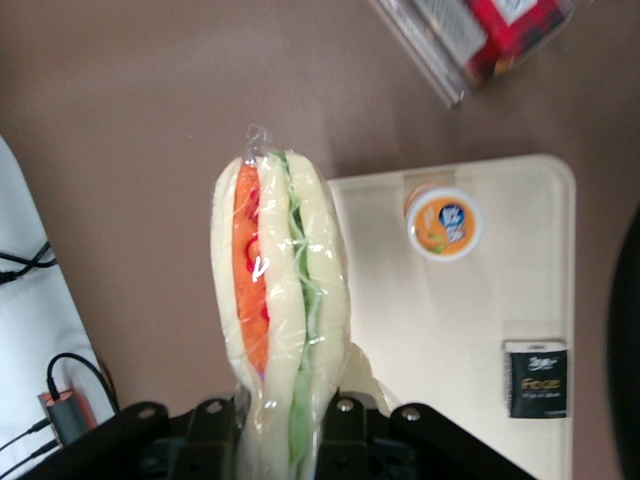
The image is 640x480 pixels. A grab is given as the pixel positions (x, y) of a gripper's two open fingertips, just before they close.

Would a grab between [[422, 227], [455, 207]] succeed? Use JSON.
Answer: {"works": false, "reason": "too_narrow"}

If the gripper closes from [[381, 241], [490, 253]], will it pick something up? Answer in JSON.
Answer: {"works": true}

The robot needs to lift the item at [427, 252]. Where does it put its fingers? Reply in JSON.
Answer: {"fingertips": [[399, 244], [480, 189]]}

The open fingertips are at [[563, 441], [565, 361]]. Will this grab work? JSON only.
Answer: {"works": false, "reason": "finger_hits_object"}

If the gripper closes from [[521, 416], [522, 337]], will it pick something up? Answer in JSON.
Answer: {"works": true}

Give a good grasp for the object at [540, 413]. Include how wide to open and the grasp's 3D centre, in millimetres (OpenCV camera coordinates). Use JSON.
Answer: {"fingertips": [[495, 380], [584, 379]], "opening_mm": 82, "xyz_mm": [210, 137, 374]}

